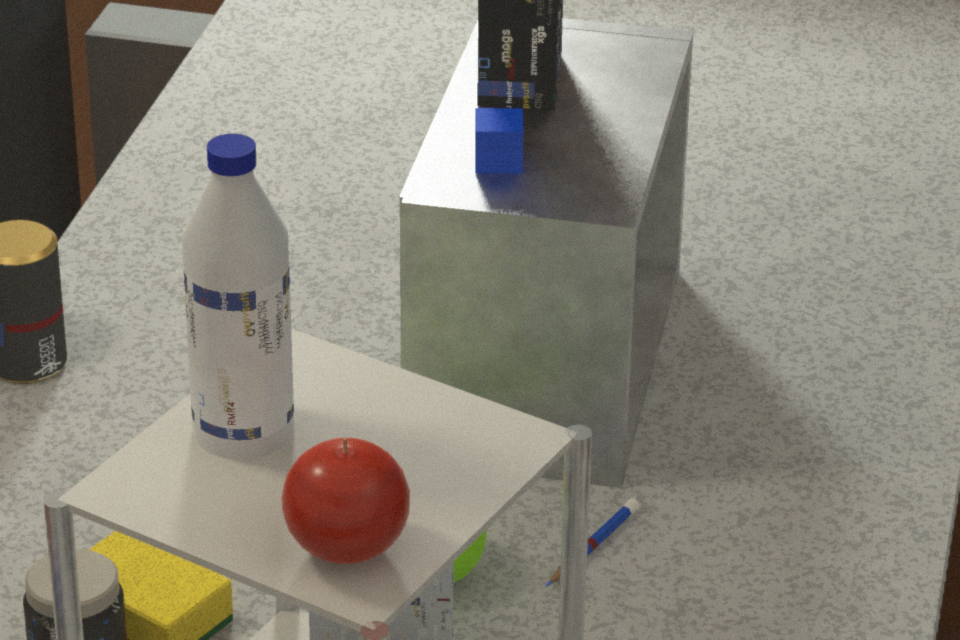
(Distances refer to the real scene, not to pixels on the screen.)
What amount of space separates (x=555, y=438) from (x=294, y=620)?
0.326 meters

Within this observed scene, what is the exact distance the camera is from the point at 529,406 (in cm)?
218.0

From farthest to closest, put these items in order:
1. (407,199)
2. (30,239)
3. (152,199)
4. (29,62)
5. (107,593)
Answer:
(29,62) > (152,199) > (30,239) > (407,199) > (107,593)

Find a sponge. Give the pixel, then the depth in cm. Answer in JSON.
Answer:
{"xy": [167, 592], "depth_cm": 203.0}

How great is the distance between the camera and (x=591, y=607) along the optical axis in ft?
6.827

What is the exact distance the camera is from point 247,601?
6.833 ft

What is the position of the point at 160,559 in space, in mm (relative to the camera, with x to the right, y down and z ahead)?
(-234, 175, 2062)

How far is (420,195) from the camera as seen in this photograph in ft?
6.927

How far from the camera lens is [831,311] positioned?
7.942 ft

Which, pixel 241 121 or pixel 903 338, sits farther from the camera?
pixel 241 121

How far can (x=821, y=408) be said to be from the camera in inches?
90.51

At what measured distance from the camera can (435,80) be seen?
9.062 feet

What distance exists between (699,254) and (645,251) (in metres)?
0.073

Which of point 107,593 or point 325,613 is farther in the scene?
point 107,593

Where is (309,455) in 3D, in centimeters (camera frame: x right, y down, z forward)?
(-10.2, 8.1, 169.5)

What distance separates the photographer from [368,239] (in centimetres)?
251.2

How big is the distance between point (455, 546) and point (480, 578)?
0.382 meters

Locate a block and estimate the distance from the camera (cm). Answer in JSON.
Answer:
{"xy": [498, 140], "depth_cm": 212.6}

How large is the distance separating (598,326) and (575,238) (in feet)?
0.255
